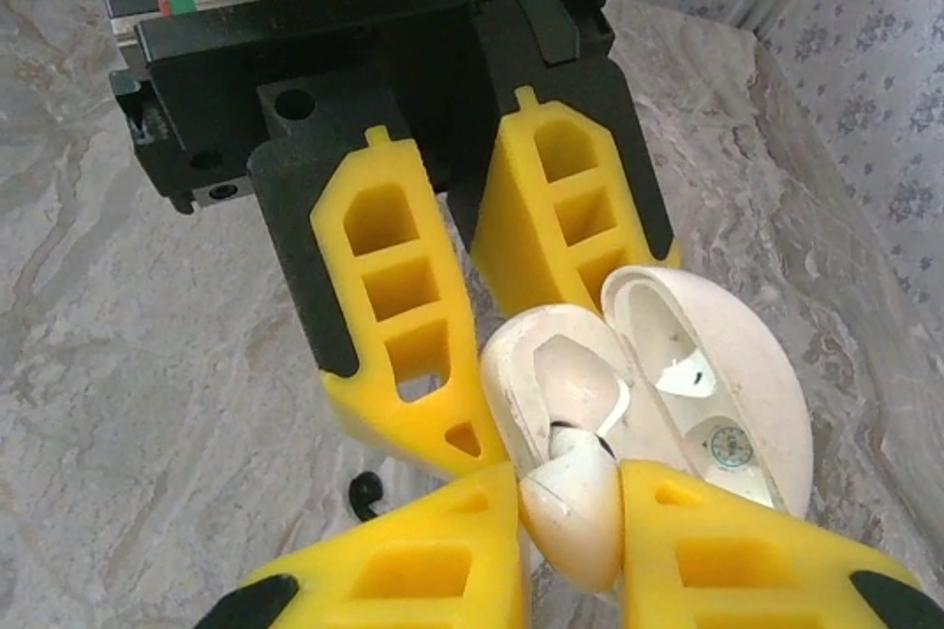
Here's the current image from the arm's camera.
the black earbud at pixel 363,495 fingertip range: 0.26 metres
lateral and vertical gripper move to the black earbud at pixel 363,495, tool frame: 0.09 metres left; 0.17 metres down
